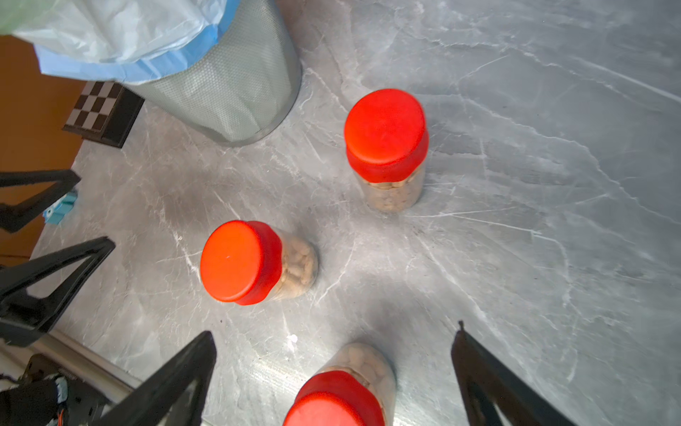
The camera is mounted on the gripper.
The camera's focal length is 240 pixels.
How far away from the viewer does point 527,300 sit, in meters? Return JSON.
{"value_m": 0.240}
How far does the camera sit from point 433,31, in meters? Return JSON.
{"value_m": 0.355}
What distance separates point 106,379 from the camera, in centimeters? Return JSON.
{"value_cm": 37.1}
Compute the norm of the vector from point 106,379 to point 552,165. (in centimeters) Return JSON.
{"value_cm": 67.2}
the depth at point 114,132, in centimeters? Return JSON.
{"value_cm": 49.8}
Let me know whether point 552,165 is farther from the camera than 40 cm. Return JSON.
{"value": false}
